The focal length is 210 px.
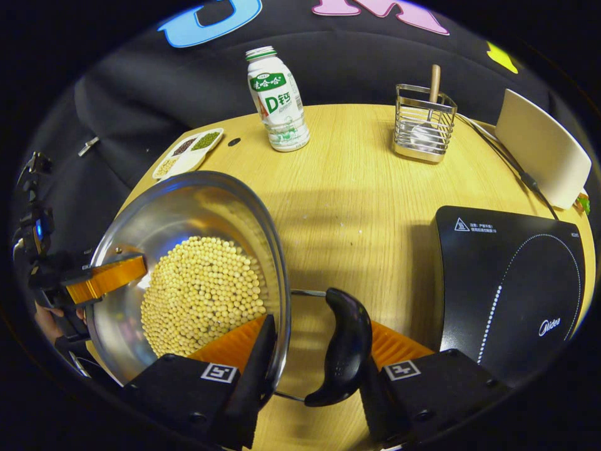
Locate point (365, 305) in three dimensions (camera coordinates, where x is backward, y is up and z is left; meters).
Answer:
(-0.153, -0.078, -0.055)

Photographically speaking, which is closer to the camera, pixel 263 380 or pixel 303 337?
pixel 263 380

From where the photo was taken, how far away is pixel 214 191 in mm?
174

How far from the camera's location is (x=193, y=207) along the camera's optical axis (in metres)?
0.19

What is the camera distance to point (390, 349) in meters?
0.08

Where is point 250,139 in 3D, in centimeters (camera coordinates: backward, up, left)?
(-36.8, 20.0, 10.4)

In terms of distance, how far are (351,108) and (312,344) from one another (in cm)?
46.6

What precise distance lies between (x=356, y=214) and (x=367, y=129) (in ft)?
0.68

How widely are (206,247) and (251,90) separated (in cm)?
24.0

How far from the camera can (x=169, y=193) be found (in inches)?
7.27

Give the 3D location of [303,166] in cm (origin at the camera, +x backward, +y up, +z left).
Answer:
(-27.8, 9.7, -0.5)

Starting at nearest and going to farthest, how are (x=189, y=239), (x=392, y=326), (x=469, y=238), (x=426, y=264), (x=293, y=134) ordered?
(x=469, y=238) < (x=392, y=326) < (x=426, y=264) < (x=189, y=239) < (x=293, y=134)

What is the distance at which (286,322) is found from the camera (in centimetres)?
9.1

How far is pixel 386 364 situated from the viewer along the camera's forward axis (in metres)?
0.07

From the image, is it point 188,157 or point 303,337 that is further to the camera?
point 188,157

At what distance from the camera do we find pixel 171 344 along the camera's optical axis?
0.14 metres

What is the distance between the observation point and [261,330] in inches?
4.17

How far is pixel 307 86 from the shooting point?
435 millimetres

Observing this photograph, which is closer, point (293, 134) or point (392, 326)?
point (392, 326)

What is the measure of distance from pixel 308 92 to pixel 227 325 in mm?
618

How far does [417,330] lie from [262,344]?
0.13m

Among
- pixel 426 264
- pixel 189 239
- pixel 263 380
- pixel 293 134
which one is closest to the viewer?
pixel 263 380

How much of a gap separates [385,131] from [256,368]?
1.232 ft
